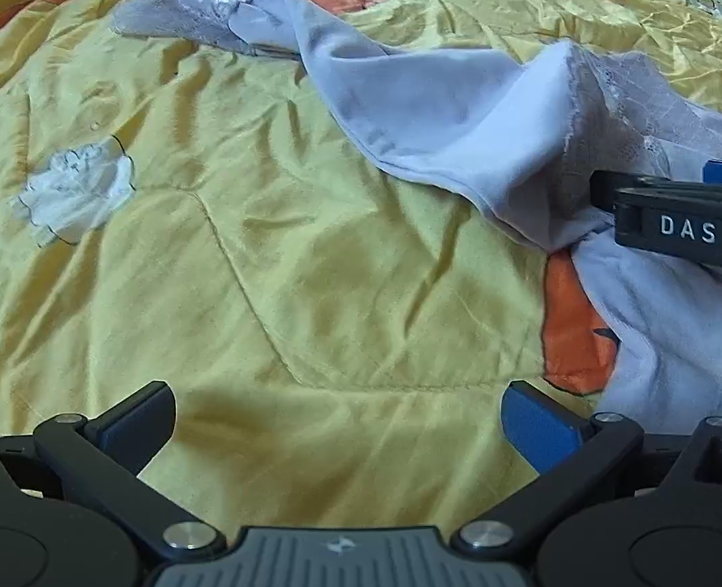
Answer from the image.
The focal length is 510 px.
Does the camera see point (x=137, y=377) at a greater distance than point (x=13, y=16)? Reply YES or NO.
NO
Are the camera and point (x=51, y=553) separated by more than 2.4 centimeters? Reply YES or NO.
YES
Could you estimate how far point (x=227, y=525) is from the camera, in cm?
~13.5 centimeters
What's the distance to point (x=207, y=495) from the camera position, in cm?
~14.0 centimeters
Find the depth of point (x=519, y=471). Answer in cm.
~15.1 centimeters
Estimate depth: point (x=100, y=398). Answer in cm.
~15.3 centimeters
